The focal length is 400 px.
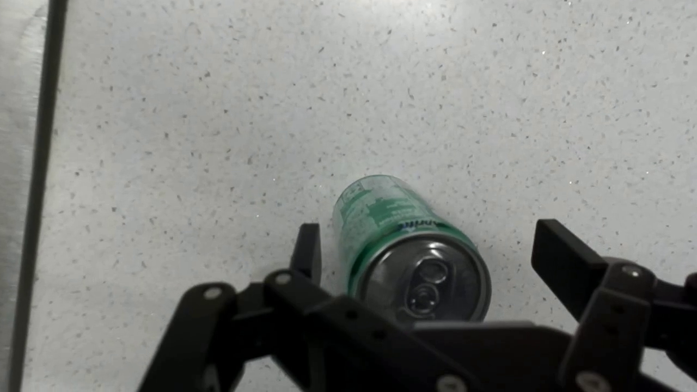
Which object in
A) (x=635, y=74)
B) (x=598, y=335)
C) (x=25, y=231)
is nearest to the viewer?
(x=598, y=335)

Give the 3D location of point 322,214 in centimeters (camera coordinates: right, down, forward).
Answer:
(-1.9, 1.4, 24.8)

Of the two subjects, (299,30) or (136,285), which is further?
(136,285)

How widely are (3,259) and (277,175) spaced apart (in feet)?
0.53

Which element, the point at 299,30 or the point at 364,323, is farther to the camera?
the point at 299,30

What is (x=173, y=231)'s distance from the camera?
0.24 meters

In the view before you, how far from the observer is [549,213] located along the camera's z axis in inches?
10.48

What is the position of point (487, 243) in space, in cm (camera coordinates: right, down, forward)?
(9.1, 3.5, 26.6)

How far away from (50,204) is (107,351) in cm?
9.9

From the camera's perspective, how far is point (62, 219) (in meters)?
0.23

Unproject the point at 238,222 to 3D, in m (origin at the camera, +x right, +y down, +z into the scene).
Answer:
(-0.069, 0.019, 0.242)

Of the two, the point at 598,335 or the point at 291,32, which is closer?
the point at 598,335

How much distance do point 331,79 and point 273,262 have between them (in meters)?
0.12

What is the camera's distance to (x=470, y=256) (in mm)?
152

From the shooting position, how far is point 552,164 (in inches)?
10.15

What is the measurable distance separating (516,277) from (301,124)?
0.587 ft

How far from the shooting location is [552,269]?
0.14 m

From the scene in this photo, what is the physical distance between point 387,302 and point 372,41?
0.484 feet

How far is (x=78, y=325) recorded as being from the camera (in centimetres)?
24.6

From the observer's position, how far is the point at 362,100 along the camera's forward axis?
0.23 m

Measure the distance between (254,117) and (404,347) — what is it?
18.1 centimetres

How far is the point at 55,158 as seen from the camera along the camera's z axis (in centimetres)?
22.1

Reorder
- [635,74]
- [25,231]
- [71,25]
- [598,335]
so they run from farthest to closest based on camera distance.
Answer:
[635,74] > [25,231] > [71,25] > [598,335]
